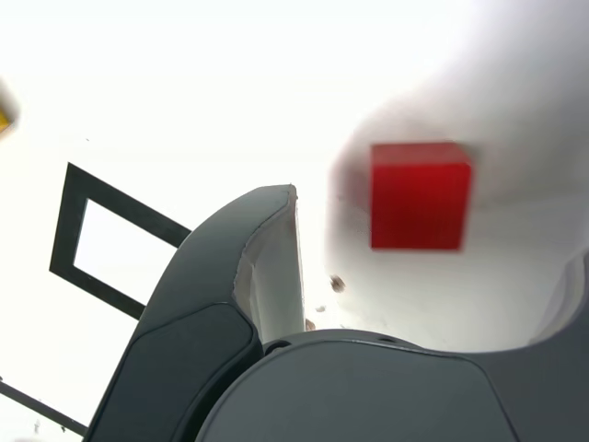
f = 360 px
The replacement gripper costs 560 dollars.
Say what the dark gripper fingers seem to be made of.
Probably grey plastic
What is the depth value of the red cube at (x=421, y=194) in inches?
The depth is 5.8 inches.
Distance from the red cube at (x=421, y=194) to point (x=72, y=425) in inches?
Approximately 15.8 inches.
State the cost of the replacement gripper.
560 dollars
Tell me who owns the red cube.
I can't tell who owns the red cube from a photo.
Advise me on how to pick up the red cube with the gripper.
Centre the open jaws around two opposite sides of the cube, then close them gently until it's held firmly.
